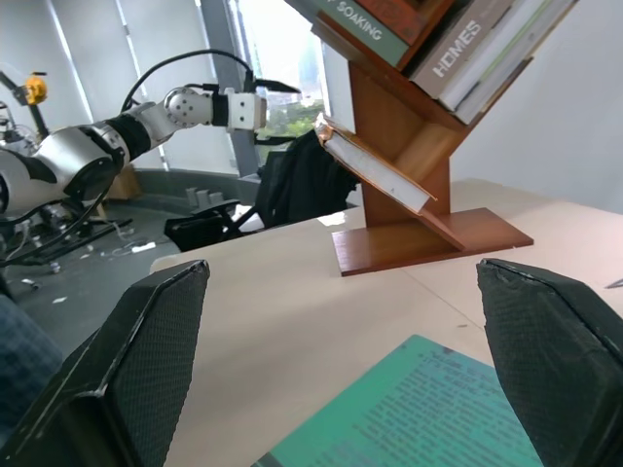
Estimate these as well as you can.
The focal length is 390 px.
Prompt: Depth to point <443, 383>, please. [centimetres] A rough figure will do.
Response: 30 centimetres or so.

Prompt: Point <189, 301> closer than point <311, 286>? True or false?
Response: True.

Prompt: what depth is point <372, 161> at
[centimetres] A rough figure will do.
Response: 42 centimetres from the camera.

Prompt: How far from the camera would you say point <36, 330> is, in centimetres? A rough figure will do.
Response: It's roughly 72 centimetres from the lens.

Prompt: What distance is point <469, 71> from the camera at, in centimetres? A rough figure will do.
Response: Its depth is about 43 centimetres.

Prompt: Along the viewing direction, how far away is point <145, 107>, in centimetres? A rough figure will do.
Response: 50 centimetres.

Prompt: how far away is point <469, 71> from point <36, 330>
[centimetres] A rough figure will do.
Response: Best guess: 84 centimetres.

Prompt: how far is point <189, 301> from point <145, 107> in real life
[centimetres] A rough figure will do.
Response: They're about 49 centimetres apart.

